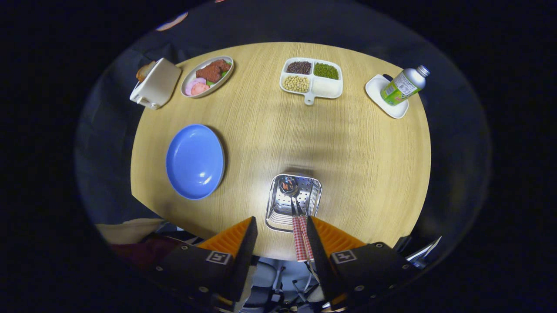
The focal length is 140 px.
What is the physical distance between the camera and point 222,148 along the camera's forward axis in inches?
11.39

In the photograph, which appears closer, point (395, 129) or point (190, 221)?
point (395, 129)

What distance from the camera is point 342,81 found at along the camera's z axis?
0.889 ft

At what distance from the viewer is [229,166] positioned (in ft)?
1.02

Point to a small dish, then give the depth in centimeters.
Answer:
[377,88], 26.5 centimeters

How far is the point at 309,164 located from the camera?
0.951 feet

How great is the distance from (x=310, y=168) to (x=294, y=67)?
0.30m

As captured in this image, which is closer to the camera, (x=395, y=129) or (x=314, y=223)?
(x=314, y=223)

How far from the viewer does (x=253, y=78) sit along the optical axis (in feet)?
1.06

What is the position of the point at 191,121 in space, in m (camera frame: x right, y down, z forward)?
(-0.261, -0.135, 0.336)

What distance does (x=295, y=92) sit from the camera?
0.29 metres

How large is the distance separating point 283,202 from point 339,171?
0.14 meters

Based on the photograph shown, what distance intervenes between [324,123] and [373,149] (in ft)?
0.43

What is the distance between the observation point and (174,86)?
1.204 ft

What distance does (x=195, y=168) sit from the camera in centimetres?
31.8

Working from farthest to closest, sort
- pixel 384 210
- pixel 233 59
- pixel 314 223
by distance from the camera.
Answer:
1. pixel 233 59
2. pixel 384 210
3. pixel 314 223

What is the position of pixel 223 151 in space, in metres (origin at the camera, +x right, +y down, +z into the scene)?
(-0.126, -0.026, 0.290)

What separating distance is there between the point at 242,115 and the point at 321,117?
18.5 centimetres

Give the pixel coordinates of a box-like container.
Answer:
(155, 84)
